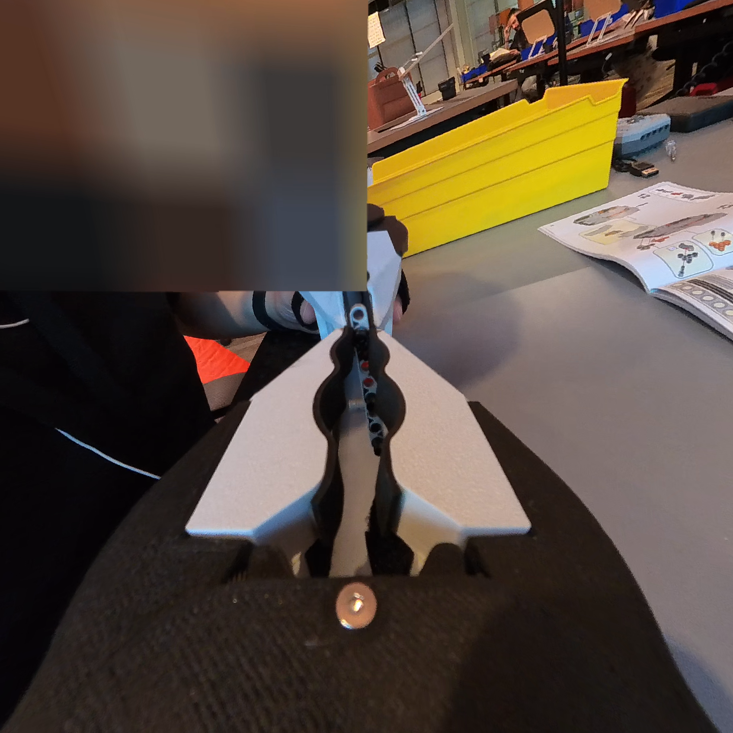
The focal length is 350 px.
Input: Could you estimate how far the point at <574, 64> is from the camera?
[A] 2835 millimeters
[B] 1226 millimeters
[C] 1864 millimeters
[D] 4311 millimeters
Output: A
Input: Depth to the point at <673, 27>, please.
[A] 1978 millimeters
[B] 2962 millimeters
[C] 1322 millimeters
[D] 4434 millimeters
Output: A
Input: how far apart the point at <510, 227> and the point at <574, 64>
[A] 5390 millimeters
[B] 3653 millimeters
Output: B
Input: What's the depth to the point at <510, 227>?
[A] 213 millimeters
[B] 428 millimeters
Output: B
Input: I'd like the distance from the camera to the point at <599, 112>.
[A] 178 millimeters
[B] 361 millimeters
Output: B
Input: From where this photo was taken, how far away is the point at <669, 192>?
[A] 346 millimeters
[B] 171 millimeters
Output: A
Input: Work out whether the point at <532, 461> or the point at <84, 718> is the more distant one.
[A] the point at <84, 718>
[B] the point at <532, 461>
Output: B
